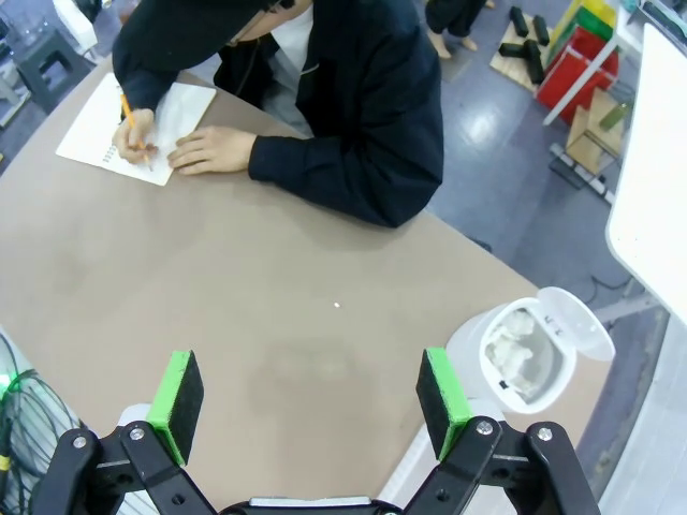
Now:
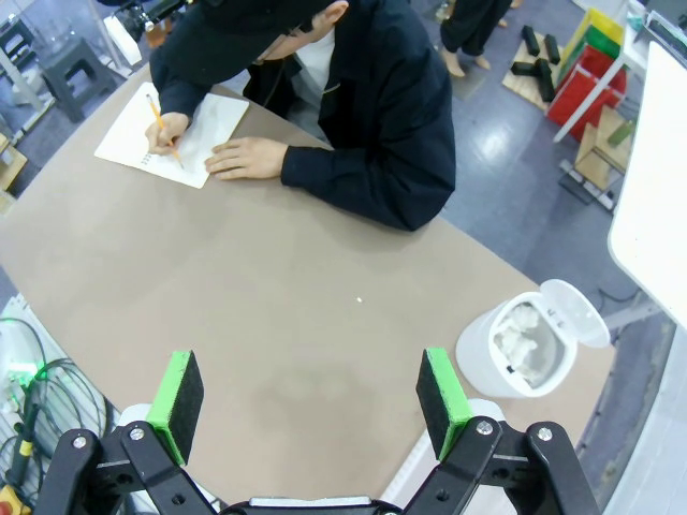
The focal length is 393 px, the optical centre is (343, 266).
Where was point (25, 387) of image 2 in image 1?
[0, 400]
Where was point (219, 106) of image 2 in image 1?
[185, 96]
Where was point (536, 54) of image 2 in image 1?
[524, 35]
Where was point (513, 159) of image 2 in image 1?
[502, 142]
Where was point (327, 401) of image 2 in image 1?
[305, 416]
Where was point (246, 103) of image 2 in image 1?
[213, 91]
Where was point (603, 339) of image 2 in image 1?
[605, 350]
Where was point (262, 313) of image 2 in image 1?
[232, 322]
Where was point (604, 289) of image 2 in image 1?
[597, 276]
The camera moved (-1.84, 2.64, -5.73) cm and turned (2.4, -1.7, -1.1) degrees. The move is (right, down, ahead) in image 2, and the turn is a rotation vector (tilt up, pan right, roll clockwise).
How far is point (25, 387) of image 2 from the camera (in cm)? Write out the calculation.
Match in image 1: (0, 400)
Lens distortion: too large to triangulate
Estimated depth: about 61.7 cm
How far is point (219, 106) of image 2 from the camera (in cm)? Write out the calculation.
Match in image 1: (185, 96)
Lens distortion: too large to triangulate
Estimated depth: about 72.1 cm
